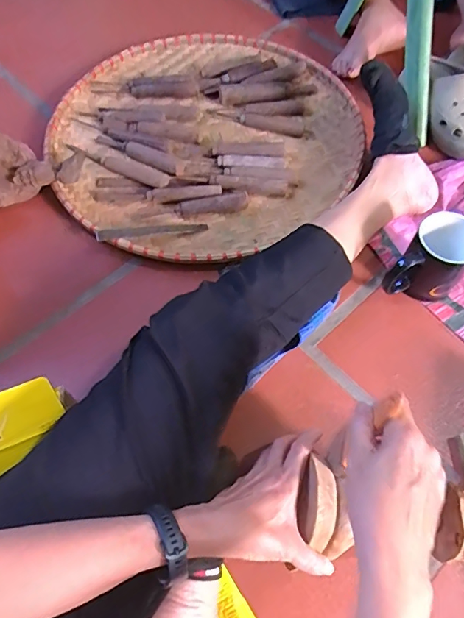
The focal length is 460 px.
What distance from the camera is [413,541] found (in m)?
0.31

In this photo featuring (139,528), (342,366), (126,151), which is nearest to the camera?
(139,528)

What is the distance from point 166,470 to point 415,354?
365mm

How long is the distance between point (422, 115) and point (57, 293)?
25.26 inches

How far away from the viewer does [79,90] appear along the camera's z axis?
80.7 cm

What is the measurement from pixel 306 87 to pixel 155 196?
0.36 metres

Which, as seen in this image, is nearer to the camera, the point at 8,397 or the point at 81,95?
the point at 8,397

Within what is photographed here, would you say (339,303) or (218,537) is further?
(339,303)

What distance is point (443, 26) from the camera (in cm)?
92.4

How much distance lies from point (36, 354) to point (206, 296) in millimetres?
261

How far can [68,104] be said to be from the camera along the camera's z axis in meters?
0.78

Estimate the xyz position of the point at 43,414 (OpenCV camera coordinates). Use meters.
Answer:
(-0.206, 0.115, 0.503)

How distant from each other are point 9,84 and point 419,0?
0.71 meters

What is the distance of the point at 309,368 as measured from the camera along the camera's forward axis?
0.59 metres

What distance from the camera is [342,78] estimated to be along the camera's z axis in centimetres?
85.7

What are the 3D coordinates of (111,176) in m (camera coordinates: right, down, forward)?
(-0.193, -0.213, 0.740)

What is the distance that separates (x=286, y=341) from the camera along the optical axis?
0.54m

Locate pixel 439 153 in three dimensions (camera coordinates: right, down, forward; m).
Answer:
(0.350, -0.263, 0.779)

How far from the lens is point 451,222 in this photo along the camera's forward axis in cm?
59.5

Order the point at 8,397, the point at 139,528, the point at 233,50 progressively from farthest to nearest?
1. the point at 233,50
2. the point at 8,397
3. the point at 139,528

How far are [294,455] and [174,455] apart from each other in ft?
0.39

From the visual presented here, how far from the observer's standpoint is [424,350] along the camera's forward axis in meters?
0.61

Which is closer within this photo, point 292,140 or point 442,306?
point 442,306
